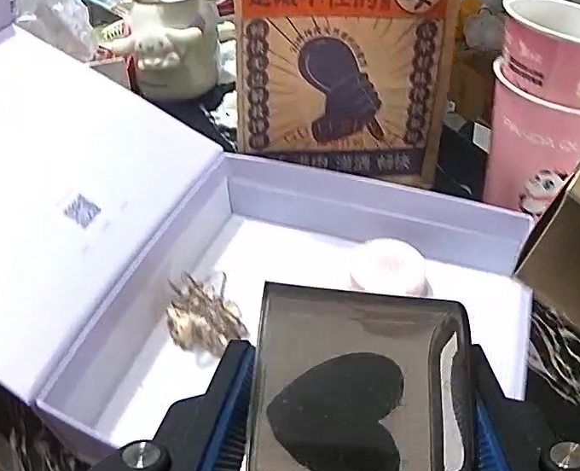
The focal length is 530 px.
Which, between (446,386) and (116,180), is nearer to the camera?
(446,386)

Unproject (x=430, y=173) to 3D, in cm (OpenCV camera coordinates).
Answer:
(11.1, -4.9, 40.5)

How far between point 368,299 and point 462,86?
1922 millimetres

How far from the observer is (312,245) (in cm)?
38.1

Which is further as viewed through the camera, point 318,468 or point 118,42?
point 118,42

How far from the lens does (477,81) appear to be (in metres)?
1.745

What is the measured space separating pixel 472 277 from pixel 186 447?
302mm

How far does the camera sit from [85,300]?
270mm

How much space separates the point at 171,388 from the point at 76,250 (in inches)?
3.82

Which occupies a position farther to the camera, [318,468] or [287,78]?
[287,78]

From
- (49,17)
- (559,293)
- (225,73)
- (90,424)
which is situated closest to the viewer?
(559,293)

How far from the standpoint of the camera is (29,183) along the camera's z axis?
296 millimetres

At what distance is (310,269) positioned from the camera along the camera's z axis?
364mm

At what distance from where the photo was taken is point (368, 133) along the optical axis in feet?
1.235

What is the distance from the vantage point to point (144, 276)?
1.004 feet

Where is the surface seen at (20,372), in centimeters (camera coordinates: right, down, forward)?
(-13.7, 6.9, 23.4)

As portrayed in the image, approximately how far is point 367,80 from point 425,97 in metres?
0.045

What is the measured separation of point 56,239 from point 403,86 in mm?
251

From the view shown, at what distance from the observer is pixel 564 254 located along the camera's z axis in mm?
104

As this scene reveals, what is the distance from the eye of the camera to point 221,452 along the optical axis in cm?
8.6

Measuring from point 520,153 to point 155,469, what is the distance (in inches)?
11.81

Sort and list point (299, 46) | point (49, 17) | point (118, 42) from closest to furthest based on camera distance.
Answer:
point (299, 46), point (49, 17), point (118, 42)

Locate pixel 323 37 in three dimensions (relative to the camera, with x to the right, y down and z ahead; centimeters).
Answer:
(2.1, -13.2, 33.2)
